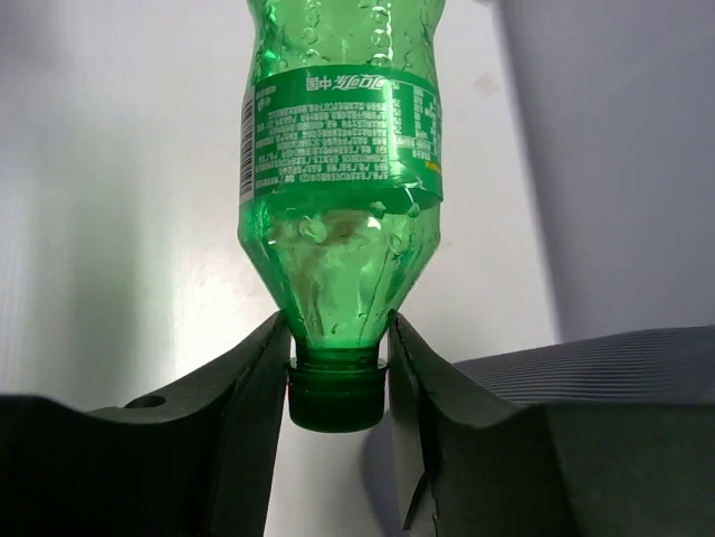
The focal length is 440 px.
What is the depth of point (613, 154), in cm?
54.2
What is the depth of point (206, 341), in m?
0.35
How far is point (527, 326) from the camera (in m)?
0.54
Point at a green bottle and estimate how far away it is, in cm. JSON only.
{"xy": [341, 129], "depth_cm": 11.2}
